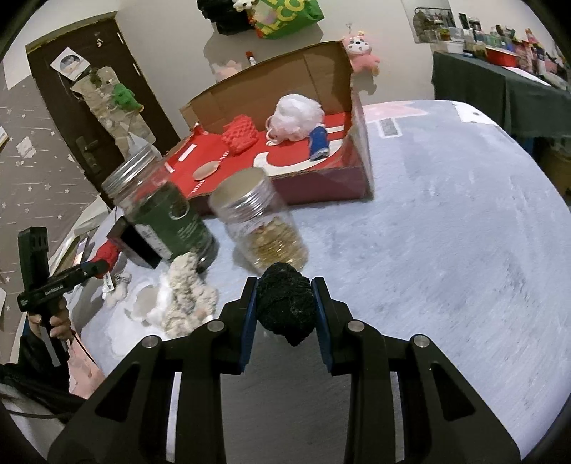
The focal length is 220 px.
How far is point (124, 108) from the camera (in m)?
0.994
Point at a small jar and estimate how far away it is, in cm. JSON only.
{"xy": [260, 221], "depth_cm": 13.0}
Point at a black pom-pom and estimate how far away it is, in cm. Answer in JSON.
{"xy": [285, 301], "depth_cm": 9.7}
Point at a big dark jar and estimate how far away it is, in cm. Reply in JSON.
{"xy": [164, 210], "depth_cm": 16.4}
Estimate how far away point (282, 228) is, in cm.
14.2
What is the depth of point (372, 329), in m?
0.073
